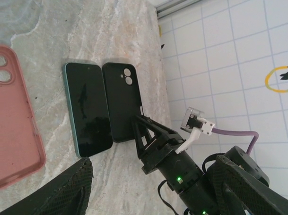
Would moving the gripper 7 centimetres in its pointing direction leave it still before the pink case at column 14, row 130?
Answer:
yes
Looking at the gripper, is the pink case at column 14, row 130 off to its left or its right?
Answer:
Confirmed: left.
